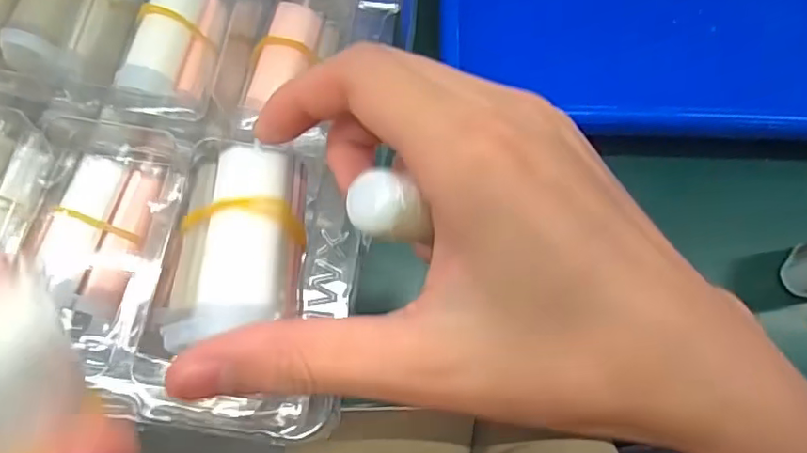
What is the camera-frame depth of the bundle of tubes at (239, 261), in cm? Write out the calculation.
Opposite edges: (235, 143), (213, 336)
Real size parallel to the image plane ≈ 5.9 cm
Size in the image = √((235 − 213)² + (336 − 143)²) = 194 px
Focal length ≈ 540 px
Depth = focal length × real size ÷ size in the image = 540 × 5.9 ÷ 194 = 16.4 cm
